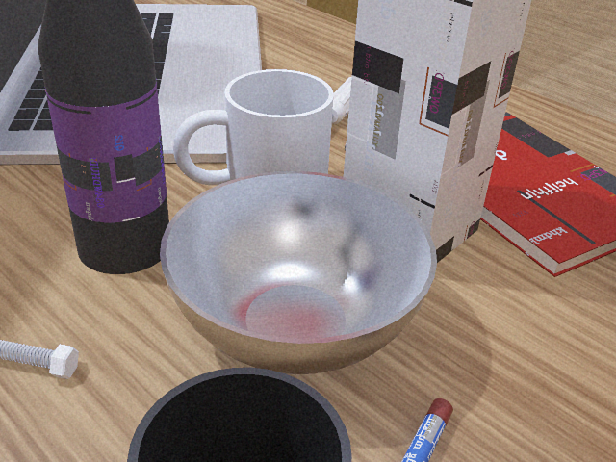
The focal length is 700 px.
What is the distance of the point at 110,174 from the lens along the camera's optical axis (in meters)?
0.393

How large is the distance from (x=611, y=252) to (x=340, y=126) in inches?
9.54

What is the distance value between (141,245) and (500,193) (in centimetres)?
25.5

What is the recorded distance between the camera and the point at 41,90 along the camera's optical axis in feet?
1.983

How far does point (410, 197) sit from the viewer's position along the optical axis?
1.396 feet

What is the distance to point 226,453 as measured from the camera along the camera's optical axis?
0.824ft

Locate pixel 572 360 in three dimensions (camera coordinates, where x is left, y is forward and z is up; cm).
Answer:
(-14.8, 39.4, -7.3)

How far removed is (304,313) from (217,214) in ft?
0.257

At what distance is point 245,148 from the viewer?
1.508 feet

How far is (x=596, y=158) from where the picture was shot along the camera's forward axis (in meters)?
0.578

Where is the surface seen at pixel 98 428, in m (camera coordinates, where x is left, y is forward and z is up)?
(0.103, 0.343, -0.097)

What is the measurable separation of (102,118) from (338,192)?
14.5cm

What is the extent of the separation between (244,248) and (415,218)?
0.349 ft

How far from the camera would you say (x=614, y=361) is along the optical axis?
0.395 metres

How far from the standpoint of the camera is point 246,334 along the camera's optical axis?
31.8 centimetres

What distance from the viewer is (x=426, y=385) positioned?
1.230 ft

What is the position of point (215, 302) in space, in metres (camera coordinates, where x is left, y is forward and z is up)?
(0.053, 0.401, -0.041)
